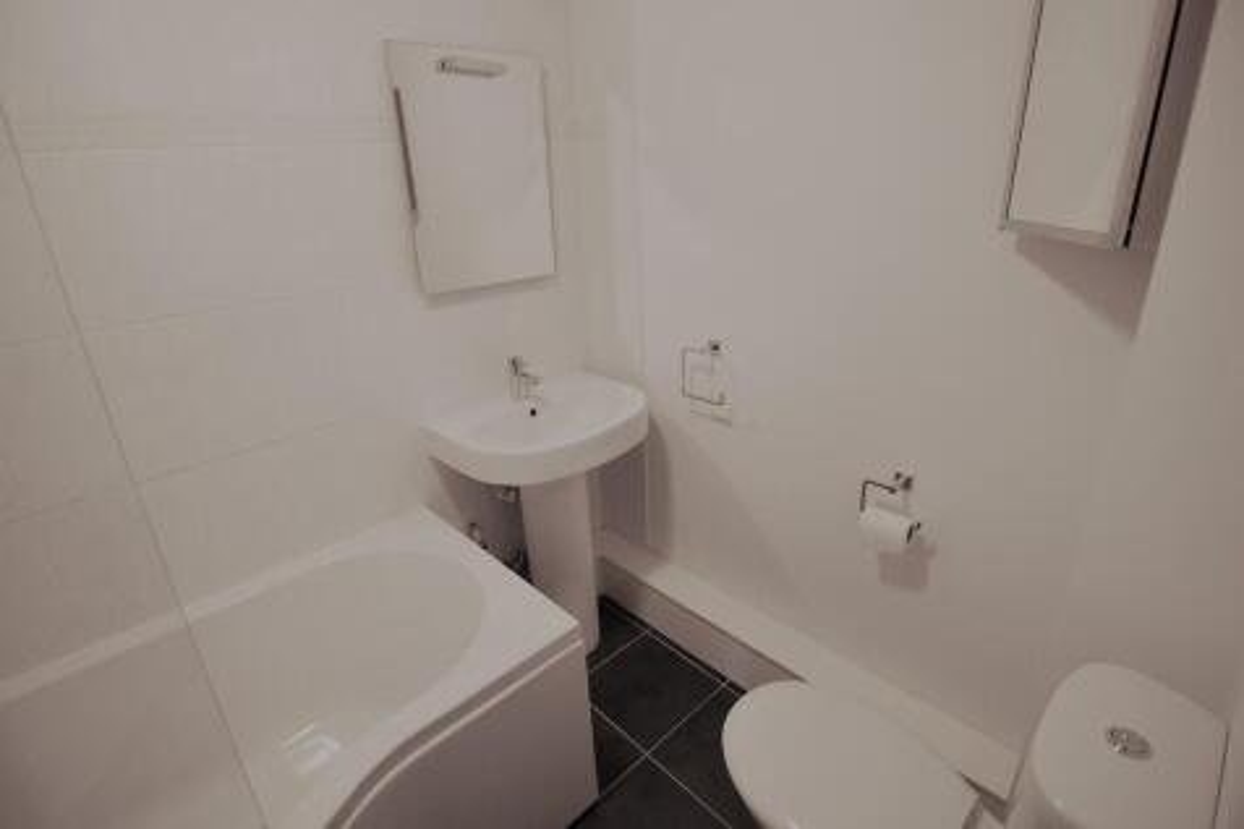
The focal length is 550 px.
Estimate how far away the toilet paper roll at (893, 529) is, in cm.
124.0
